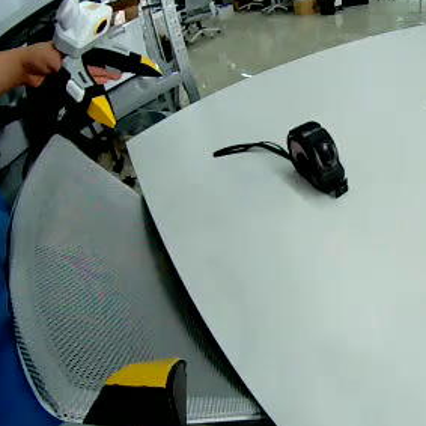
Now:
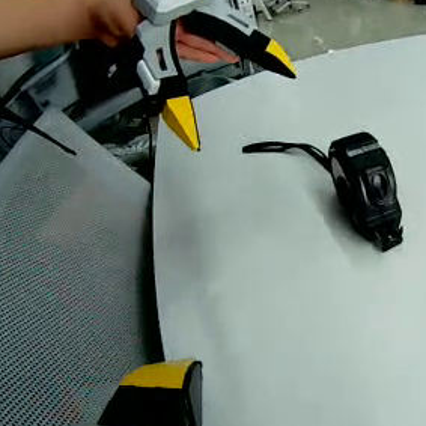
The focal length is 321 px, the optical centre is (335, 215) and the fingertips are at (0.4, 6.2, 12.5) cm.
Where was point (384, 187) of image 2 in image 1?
[331, 153]
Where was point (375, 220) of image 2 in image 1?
[328, 176]
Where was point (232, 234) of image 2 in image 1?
[223, 209]
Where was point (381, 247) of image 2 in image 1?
[334, 195]
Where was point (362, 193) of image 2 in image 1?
[316, 159]
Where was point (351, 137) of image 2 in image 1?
[302, 125]
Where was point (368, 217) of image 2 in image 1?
[322, 175]
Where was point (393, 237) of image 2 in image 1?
[342, 186]
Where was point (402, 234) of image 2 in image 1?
[347, 183]
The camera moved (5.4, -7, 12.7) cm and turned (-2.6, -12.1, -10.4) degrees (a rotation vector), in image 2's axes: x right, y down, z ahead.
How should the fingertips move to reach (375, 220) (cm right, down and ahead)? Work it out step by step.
Same point in image 1: (328, 176)
Lens distortion: small
With the camera's turn undone = (328, 176) rotated by (2.6, 12.1, 10.4) degrees = (405, 166)
Parallax in y = 166 - 220 = -54 px
Pixels from centre = 166 - 215 = -49 px
Depth = (focal length * move down - pixels from centre * move ahead) / parallax = (321 * (-7) - (-49) * 12.7) / (-54) = (-2247 - (-622.3)) / (-54) = -1624.7 / (-54) = 30.1 cm
Right of the camera = (x - centre x) * depth / focal length = (375 - 335) * 30.1 / 321 = 3.8 cm
Down from the camera = (y - centre y) * depth / focal length = (220 - 215) * 30.1 / 321 = 0.5 cm
Offset = (right, down, depth) - fingertips = (3.8, 0.5, 30.1) - (0.4, 6.2, 12.5) = (3.4, -5.7, 17.6) cm
If I closed now, would that point be between the fingertips? no
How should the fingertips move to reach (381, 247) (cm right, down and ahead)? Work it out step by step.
Same point in image 1: (334, 195)
Lens distortion: small
With the camera's turn undone = (334, 195) rotated by (2.6, 12.1, 10.4) degrees = (408, 186)
Parallax in y = 186 - 247 = -61 px
Pixels from centre = 186 - 215 = -29 px
Depth = (focal length * move down - pixels from centre * move ahead) / parallax = (321 * (-7) - (-29) * 12.7) / (-61) = (-2247 - (-368.3)) / (-61) = -1878.7 / (-61) = 30.8 cm
Right of the camera = (x - centre x) * depth / focal length = (381 - 335) * 30.8 / 321 = 4.4 cm
Down from the camera = (y - centre y) * depth / focal length = (247 - 215) * 30.8 / 321 = 3.1 cm
Offset = (right, down, depth) - fingertips = (4.4, 3.1, 30.8) - (0.4, 6.2, 12.5) = (4.0, -3.1, 18.3) cm
If I closed now, would that point be between the fingertips? no
